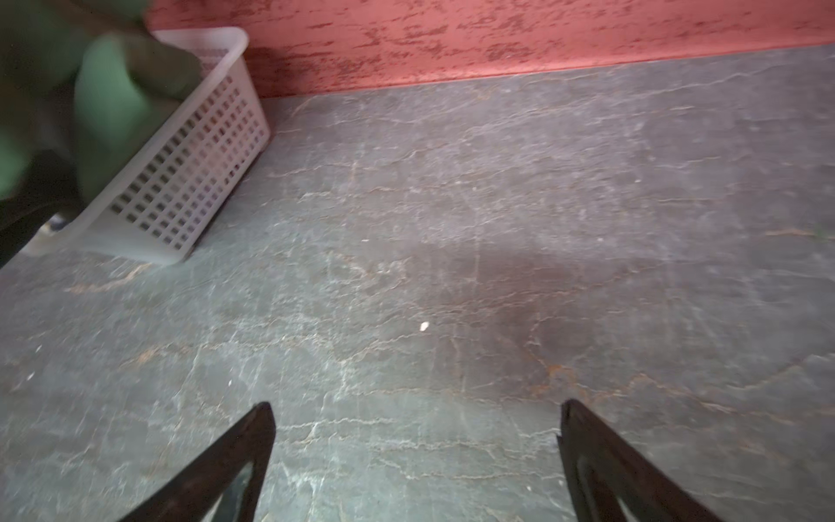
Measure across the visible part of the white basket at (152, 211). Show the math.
True size ≈ 23.7 cm
Edges: (109, 254), (244, 31)
Apparent size = sqrt((244 - 109)^2 + (254 - 31)^2) = 261 px
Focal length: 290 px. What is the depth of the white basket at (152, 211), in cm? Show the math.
Distance from the camera = focal length * true size / apparent size = 290 * 23.7 / 261 = 26.3 cm
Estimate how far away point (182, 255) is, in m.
0.317
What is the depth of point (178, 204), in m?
0.292
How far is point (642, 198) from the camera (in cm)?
23.5
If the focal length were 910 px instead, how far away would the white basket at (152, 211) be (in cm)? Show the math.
Distance from the camera = focal length * true size / apparent size = 910 * 23.7 / 261 = 82.6 cm
